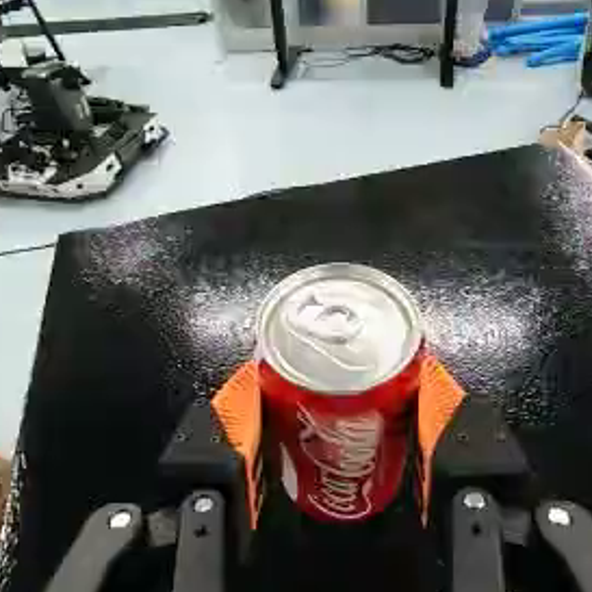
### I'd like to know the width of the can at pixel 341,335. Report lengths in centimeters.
5 cm

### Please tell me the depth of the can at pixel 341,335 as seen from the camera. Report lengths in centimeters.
16 cm

